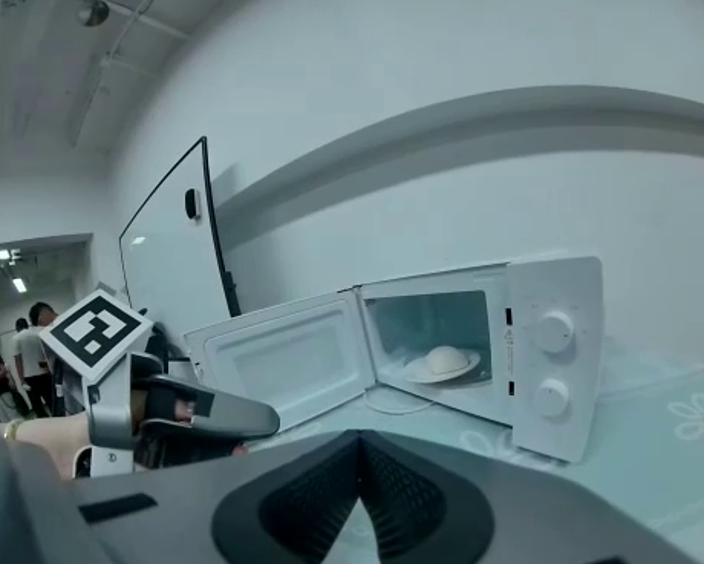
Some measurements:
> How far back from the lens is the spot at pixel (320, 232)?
It's roughly 92.7 cm from the lens.
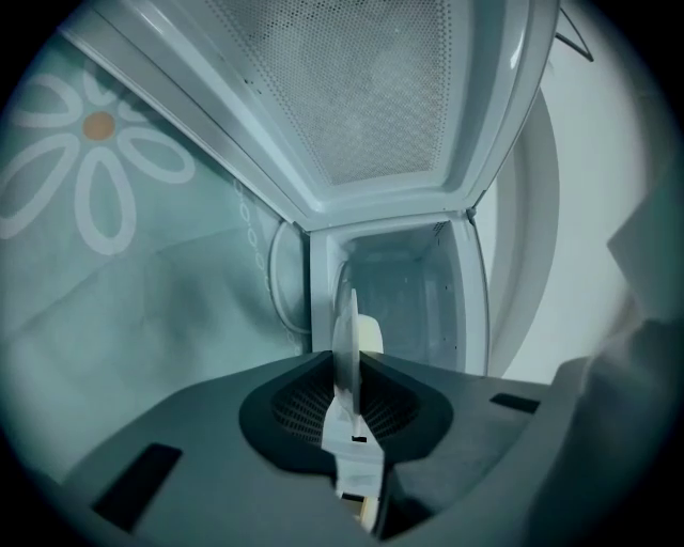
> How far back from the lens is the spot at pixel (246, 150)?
It's roughly 10.3 cm from the lens.
